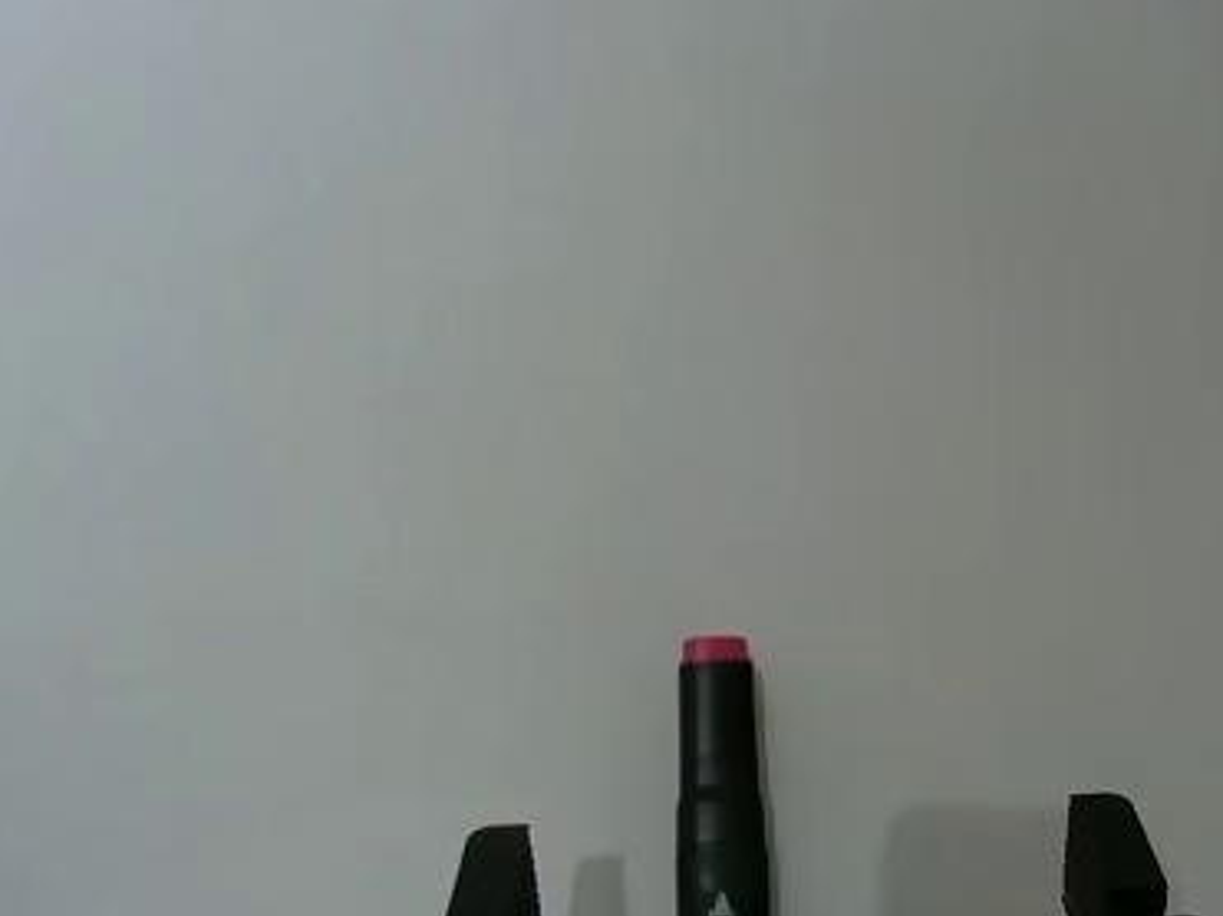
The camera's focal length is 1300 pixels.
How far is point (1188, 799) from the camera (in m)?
0.24
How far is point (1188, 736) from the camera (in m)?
0.24
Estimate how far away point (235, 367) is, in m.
0.26
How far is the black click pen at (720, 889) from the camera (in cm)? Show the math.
True size ≈ 1.5 cm
Opposite edges: (676, 890), (769, 888)
Size in pixels = √((769 − 676)² + (890 − 888)²) = 93 px
Distance = focal length × true size ÷ size in pixels = 1300 × 1.5 ÷ 93 = 21.0 cm
